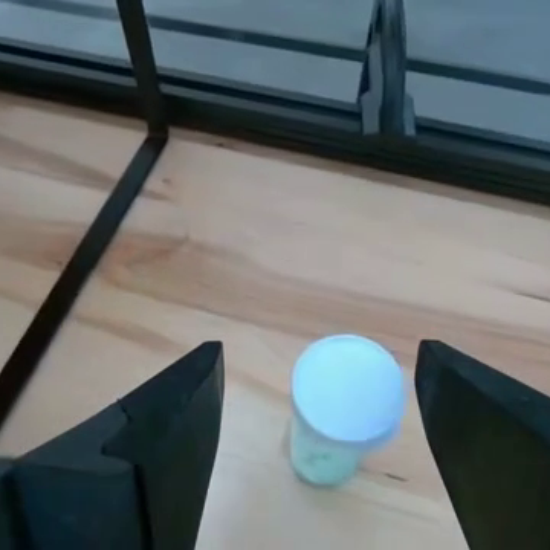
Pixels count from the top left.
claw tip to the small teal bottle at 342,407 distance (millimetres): 13
